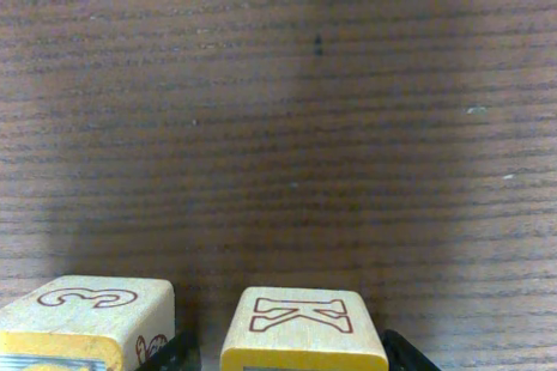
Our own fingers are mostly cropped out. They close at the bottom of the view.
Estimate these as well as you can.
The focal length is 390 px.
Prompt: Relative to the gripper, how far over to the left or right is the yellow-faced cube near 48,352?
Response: It comes to 41 millimeters left.

